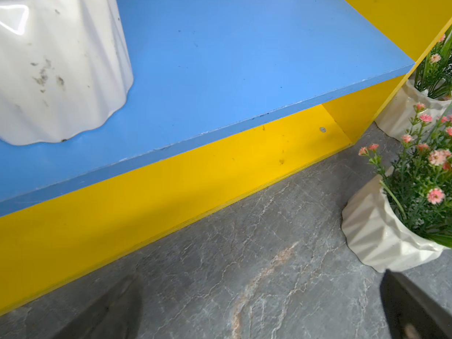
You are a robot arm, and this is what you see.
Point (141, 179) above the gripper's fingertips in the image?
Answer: yes
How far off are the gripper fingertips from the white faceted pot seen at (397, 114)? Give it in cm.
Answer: 35 centimetres
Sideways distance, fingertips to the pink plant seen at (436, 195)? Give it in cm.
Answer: right by 13 centimetres
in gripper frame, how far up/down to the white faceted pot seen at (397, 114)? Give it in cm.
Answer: down by 3 centimetres
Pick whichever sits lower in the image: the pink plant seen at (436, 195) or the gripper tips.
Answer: the gripper tips
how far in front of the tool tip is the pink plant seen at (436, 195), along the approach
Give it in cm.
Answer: 9 centimetres
